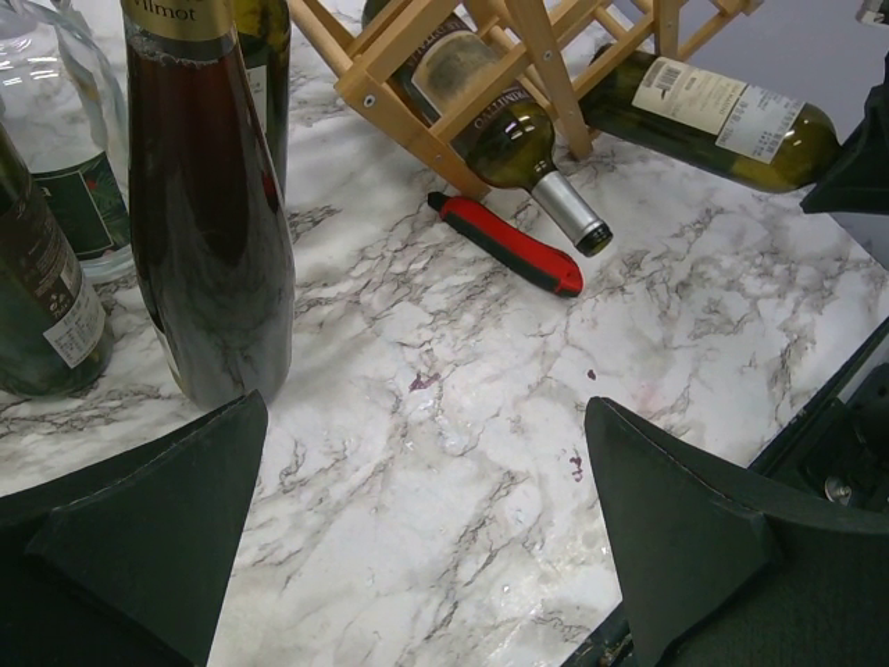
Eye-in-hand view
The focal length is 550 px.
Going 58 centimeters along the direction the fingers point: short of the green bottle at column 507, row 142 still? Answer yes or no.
no
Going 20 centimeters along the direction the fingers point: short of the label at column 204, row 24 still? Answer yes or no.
no
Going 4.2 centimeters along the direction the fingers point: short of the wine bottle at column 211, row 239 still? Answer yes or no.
yes
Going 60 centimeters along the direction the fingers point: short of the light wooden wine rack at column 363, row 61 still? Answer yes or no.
no
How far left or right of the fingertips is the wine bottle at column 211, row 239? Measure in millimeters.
Around 89 millimeters to the left.
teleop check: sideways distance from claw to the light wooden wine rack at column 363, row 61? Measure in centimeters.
4.1 centimeters to the left, approximately.
